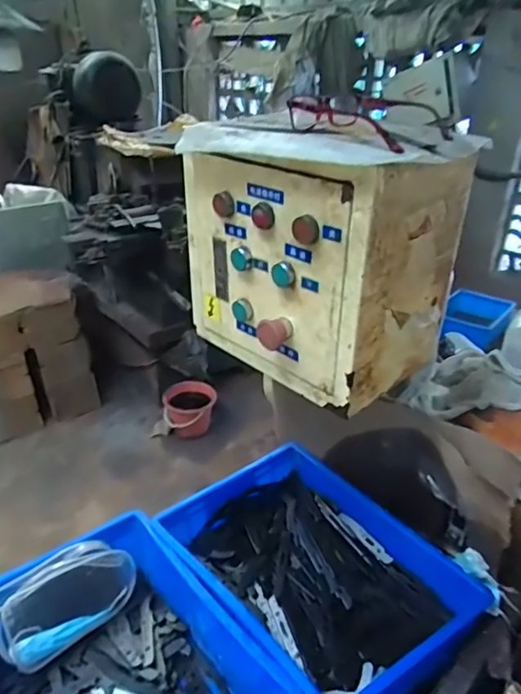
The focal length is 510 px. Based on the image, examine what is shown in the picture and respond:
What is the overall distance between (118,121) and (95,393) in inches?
55.82

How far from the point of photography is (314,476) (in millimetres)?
922

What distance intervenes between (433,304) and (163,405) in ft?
5.566

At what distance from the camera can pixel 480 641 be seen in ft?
2.356

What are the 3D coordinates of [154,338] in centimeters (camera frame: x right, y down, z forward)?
(-44.5, -3.6, 214.8)

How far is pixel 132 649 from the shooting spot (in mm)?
720

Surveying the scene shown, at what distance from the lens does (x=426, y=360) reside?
70.0 cm

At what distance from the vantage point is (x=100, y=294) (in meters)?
2.336

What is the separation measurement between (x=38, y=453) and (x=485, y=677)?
183.6 centimetres

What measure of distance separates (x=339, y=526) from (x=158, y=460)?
1.430m

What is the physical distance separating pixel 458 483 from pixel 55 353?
5.912 feet

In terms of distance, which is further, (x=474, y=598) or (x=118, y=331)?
(x=118, y=331)

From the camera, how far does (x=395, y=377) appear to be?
65.2 cm

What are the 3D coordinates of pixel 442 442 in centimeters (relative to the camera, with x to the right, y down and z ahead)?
(25.2, 13.3, 70.7)

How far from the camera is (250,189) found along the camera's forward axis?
0.578 m

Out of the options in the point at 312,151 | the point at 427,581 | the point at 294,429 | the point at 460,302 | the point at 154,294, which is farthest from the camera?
the point at 154,294

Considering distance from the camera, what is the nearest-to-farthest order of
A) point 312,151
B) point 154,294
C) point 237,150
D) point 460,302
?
point 312,151
point 237,150
point 460,302
point 154,294

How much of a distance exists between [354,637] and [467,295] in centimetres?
84.4

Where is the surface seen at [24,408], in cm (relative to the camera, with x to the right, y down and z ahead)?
(-97.1, 25.3, 209.5)

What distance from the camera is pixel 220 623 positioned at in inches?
26.23

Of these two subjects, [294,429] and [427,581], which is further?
[294,429]

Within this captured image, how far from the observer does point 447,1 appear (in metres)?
2.363

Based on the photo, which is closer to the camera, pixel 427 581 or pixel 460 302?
pixel 427 581
